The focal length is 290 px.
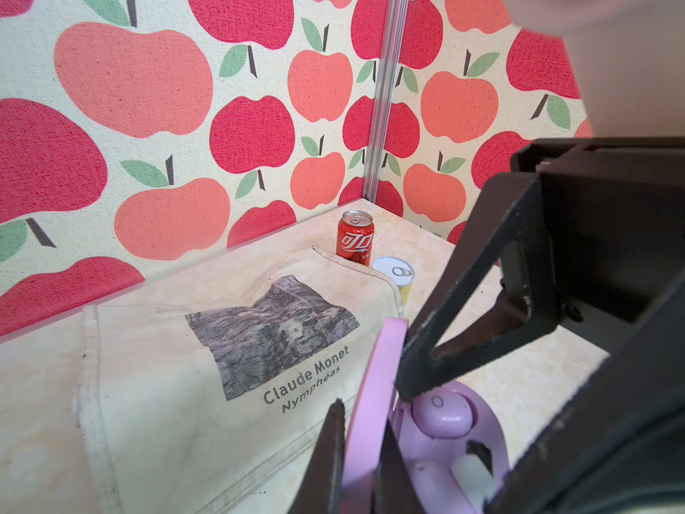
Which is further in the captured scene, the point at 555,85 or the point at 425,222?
the point at 425,222

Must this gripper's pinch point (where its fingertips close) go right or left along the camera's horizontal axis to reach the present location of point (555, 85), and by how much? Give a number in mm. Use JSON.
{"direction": "right", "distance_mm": 398}

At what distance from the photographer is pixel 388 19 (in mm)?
675

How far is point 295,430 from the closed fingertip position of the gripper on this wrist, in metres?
0.253

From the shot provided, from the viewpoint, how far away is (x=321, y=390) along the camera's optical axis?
32.8cm

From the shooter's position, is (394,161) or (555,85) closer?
(555,85)

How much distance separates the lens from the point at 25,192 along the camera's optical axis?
380 mm

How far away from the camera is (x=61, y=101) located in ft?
1.216

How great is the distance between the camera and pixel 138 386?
0.252 m

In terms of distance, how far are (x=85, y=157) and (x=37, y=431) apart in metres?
0.312

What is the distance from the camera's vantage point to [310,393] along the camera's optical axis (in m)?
0.315

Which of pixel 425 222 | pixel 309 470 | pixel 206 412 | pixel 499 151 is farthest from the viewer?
pixel 425 222

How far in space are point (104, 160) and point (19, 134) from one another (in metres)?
0.080

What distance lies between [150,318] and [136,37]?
1.154 feet

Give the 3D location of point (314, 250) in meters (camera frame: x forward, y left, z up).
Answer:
(0.550, 0.052, 0.012)

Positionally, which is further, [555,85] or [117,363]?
[555,85]

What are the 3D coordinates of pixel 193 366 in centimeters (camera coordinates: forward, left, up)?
(27.7, 13.8, -9.5)

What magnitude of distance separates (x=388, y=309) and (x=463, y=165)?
0.458 meters

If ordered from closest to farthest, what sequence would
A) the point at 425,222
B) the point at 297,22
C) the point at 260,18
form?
the point at 260,18 < the point at 297,22 < the point at 425,222

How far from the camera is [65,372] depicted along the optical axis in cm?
36.4

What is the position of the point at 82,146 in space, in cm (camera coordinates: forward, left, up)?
(40.2, 34.8, 13.9)

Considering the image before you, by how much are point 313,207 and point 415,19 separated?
48.3 cm

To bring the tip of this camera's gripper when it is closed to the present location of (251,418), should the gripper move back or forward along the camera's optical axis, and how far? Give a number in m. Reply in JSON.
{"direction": "forward", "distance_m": 0.181}

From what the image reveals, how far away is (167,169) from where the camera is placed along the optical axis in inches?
19.15

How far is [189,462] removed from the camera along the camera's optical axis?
251 mm

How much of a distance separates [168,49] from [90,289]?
36.3 cm

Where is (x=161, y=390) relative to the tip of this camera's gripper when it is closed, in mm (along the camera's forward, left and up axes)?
(159, 158, -57)
